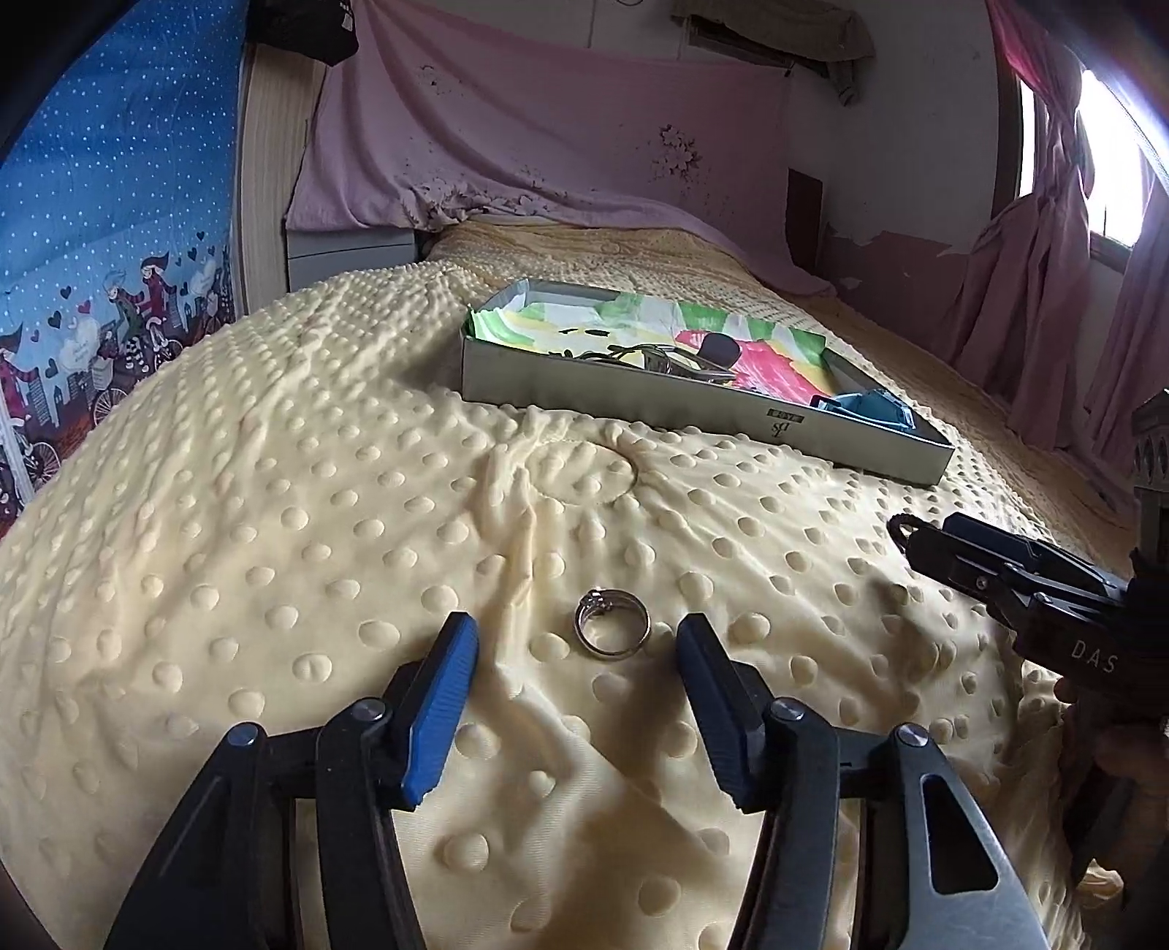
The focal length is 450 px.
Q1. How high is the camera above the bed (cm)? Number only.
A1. 10.4

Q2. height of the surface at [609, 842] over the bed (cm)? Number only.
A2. 0.0

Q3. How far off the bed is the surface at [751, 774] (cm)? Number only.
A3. 3.5

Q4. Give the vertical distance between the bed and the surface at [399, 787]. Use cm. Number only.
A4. 2.7

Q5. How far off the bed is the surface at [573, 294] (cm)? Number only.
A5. 1.7

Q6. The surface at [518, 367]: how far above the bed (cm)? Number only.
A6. 2.0

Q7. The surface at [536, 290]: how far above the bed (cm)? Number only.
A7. 1.8

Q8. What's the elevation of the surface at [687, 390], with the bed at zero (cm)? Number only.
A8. 2.3

